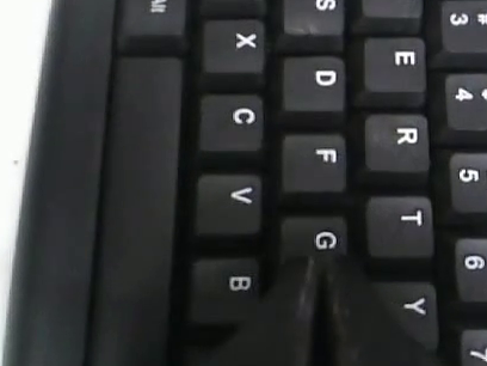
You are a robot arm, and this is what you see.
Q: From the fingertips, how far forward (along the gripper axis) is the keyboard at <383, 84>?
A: approximately 1.3 in
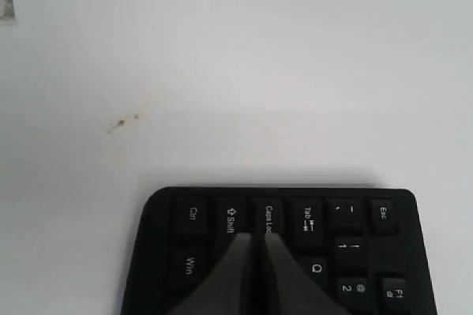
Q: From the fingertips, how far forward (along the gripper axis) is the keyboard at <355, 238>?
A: approximately 2.5 in
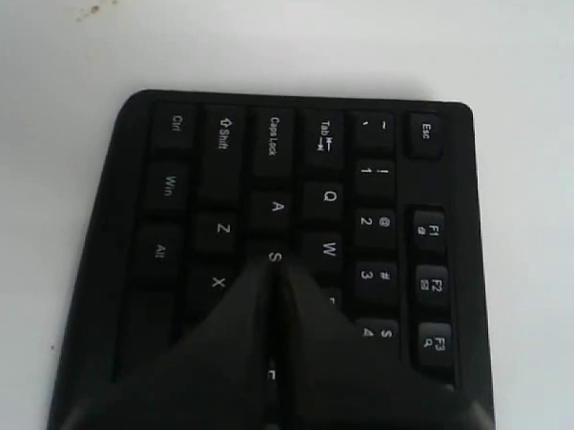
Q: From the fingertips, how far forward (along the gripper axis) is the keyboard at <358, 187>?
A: approximately 2.3 in
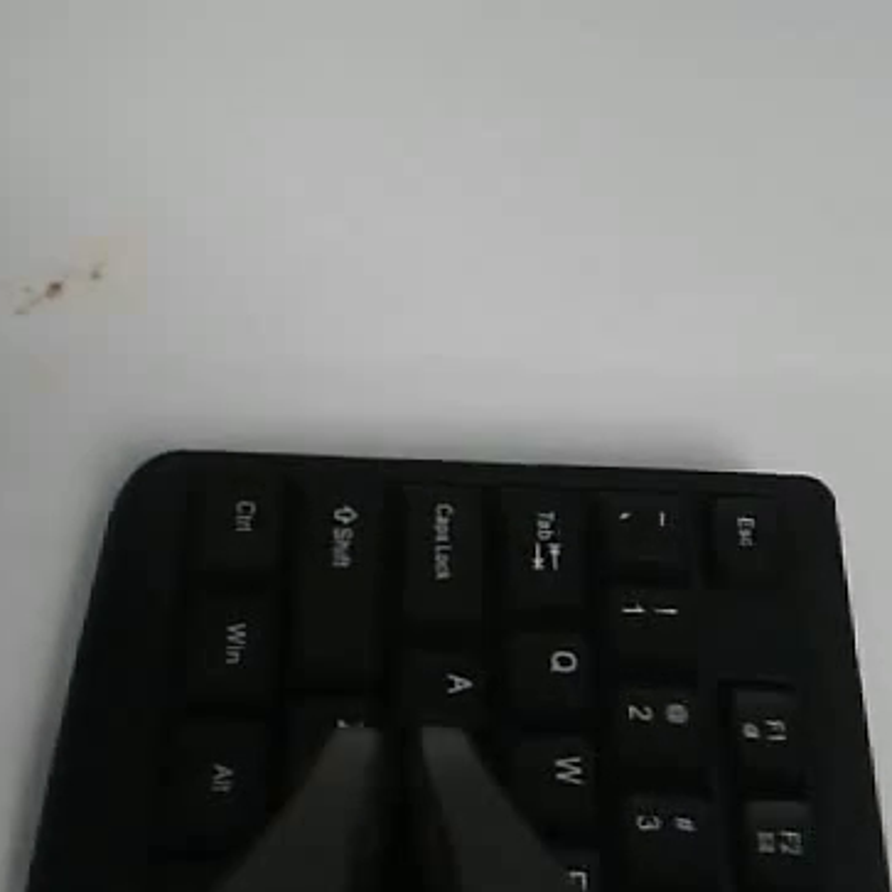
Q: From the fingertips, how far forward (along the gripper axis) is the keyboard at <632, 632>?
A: approximately 3.8 in
